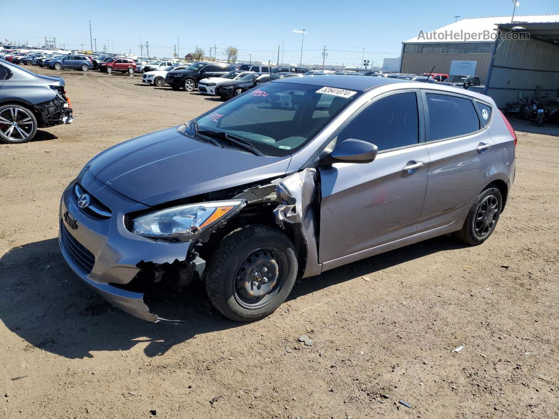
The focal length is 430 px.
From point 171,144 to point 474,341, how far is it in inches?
112

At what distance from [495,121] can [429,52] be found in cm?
4665

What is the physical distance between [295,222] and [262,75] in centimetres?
2107

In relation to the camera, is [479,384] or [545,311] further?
[545,311]

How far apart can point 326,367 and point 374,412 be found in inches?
17.4

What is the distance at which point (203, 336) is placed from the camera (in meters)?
3.05

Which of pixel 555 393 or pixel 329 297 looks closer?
pixel 555 393

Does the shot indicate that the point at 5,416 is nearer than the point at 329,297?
Yes

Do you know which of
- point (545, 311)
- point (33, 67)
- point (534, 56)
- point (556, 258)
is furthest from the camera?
point (33, 67)

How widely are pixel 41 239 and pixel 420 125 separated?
12.7ft

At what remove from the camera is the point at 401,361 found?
293cm

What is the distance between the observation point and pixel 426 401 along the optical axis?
8.52ft

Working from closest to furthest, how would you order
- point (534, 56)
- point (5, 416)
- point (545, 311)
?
1. point (5, 416)
2. point (545, 311)
3. point (534, 56)

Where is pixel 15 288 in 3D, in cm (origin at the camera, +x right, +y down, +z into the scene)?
(-211, 63, 343)

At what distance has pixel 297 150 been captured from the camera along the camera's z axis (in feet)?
10.8

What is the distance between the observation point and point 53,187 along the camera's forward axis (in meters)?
5.89

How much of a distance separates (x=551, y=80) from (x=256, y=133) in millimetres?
29862

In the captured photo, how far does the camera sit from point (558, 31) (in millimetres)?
21000

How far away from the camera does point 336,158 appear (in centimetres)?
325

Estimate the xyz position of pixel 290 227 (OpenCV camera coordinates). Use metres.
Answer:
(0.08, 0.14, 3.23)

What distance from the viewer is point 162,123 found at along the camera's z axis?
1206cm

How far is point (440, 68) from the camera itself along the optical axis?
4709cm

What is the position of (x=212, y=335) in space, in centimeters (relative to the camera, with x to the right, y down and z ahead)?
(-48, 90, 308)
